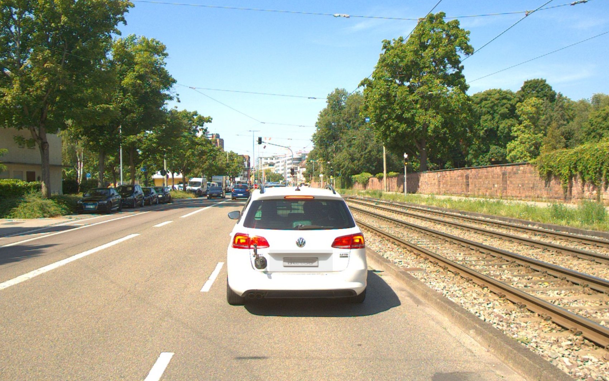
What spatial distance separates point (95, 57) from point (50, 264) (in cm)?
2858

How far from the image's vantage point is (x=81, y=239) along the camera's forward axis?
1615cm

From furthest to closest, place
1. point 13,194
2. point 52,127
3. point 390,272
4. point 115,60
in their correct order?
point 115,60
point 13,194
point 52,127
point 390,272

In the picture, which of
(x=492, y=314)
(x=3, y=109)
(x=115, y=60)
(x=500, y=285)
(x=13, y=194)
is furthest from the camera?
(x=115, y=60)

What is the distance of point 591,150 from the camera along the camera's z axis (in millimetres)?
25869

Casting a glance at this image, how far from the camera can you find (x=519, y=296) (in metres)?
7.51

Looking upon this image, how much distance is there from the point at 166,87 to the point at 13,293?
38.8 m

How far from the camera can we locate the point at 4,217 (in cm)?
2861

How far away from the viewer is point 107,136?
142 feet

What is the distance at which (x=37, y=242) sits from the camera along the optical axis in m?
16.2

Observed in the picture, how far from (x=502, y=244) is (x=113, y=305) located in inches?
377

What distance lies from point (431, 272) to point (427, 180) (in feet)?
149

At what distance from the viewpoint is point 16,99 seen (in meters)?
29.4

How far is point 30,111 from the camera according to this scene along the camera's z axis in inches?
1290

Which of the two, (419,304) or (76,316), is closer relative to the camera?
(76,316)

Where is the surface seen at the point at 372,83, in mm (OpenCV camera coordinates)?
(6658, -9987, 56535)

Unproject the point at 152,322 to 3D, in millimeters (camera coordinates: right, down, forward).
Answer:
(-1643, 1359, 6235)

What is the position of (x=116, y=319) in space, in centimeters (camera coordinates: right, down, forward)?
(-210, 137, 645)

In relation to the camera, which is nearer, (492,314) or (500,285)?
(492,314)

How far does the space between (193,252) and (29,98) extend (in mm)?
21446

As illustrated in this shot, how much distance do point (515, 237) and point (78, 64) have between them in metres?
31.0

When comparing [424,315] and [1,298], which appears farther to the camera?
[1,298]

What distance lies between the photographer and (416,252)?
1245cm
